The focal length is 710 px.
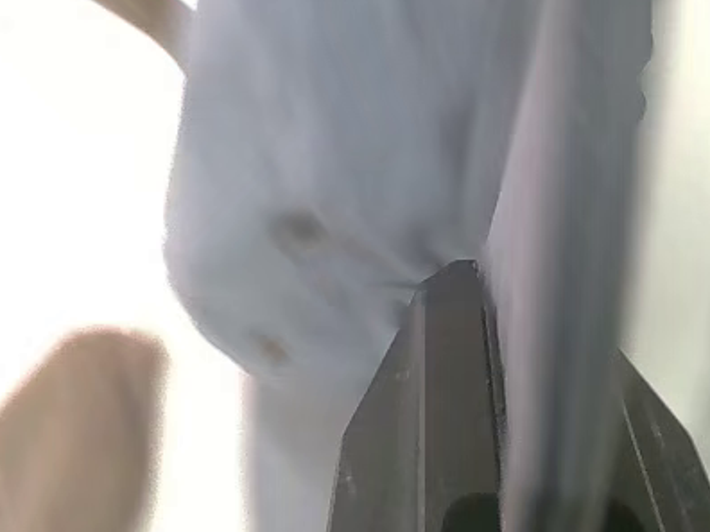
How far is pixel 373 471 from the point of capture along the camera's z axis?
67 millimetres

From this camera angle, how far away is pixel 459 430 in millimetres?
67

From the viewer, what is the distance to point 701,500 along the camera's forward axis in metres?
0.064

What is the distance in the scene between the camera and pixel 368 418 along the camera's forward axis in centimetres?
7.3

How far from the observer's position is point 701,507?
0.207 ft

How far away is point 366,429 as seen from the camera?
72 millimetres

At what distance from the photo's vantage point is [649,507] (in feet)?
0.208

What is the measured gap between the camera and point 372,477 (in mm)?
66

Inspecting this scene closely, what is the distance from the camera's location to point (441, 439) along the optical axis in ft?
0.217
